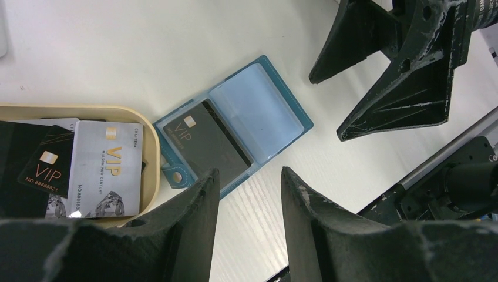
Input: To make the dark credit card seen at <23, 200> bump the black VIP credit card seen at <204, 141> by a sideways shove, should the shove go rightward or leftward, as the camera sees it?
Output: Rightward
Input: To bring the dark credit card seen at <23, 200> horizontally closer to the black VIP credit card seen at <204, 141>, is moving it rightward in the image the wrong way?
Output: No
